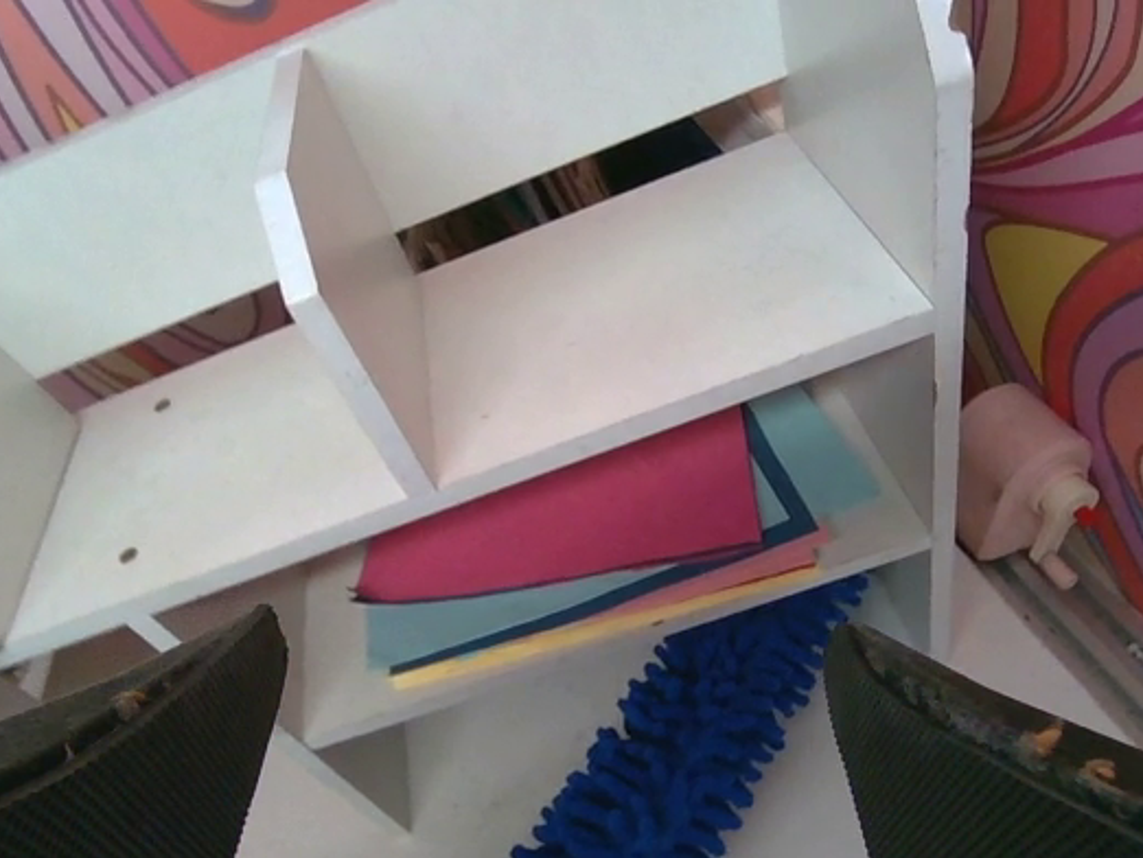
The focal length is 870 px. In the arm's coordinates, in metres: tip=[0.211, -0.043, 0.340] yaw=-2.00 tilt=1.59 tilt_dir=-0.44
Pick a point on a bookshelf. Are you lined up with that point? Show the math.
Bookshelf: at (800, 257)
Where the gripper would land if lowered vertically: (669, 830)
Gap right in the image: about 0.069 m
Gap up in the image: about 0.213 m
Image right, in the arm's axes = (cos(yaw), sin(yaw)) = (cos(-2.00), sin(-2.00)) = (-0.416, -0.909)
Image up, in the arm's axes = (-sin(yaw), cos(yaw)) = (0.909, -0.416)
Move = gap right * image right + gap up * image up = 0.069 * (-0.416, -0.909) + 0.213 * (0.909, -0.416) = (0.165, -0.151) m
Target = tip + move = (0.211, -0.043) + (0.165, -0.151) = (0.376, -0.194) m
Distance to move = sqrt(0.165^2 + (-0.151)^2) = 0.224 m
Lined up (within 0.02 m)? 0.224 >= 0.02, so no
